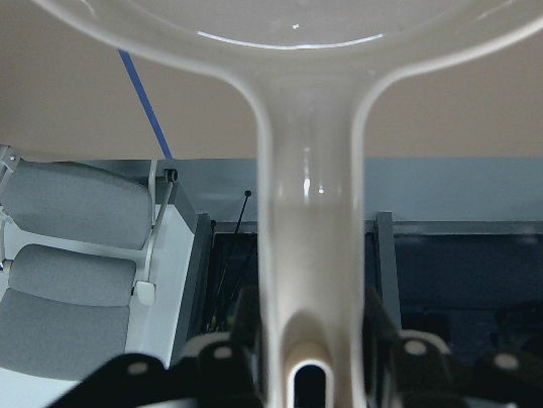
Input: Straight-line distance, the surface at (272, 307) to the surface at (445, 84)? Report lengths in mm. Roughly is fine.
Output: Somewhere around 418 mm.
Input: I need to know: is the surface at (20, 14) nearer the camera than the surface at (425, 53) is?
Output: Nope.
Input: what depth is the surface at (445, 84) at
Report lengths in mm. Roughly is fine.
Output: 480 mm or so.
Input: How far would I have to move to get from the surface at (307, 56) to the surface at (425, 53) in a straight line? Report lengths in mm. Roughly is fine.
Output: Looks like 40 mm.
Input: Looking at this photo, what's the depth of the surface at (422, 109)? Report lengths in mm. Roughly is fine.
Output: Its depth is about 509 mm.
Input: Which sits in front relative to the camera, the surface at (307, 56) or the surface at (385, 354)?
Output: The nearer one is the surface at (385, 354).
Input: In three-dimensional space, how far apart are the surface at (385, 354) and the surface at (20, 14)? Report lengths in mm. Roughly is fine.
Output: Just about 473 mm.
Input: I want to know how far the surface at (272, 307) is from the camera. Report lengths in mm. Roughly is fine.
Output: It's 134 mm away.
